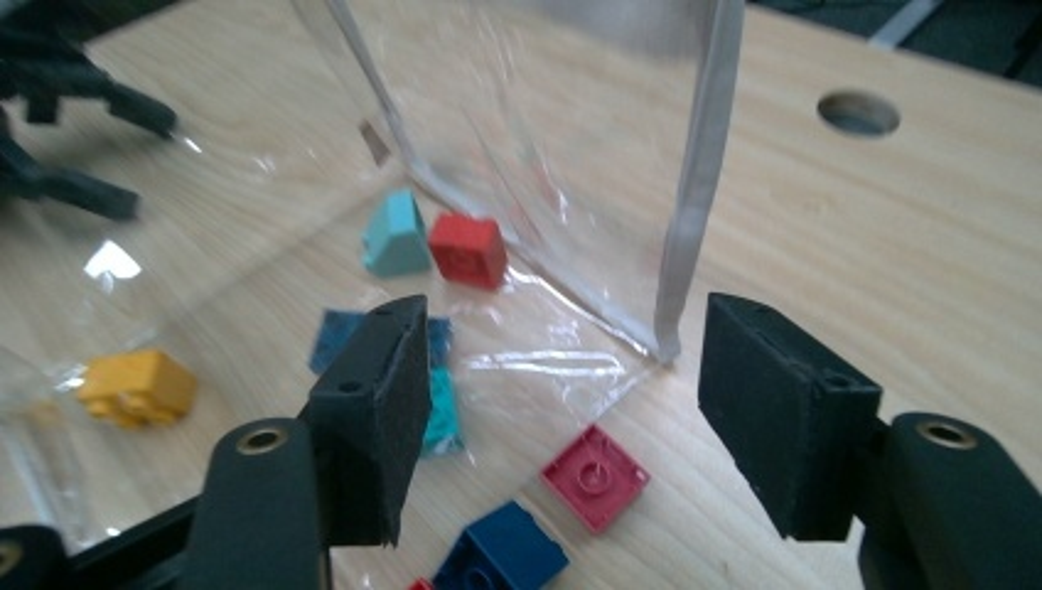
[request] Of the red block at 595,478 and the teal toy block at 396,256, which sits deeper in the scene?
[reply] The teal toy block
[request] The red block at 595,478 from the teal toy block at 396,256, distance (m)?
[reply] 0.147 meters
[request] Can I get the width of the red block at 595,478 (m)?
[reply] 0.032 meters
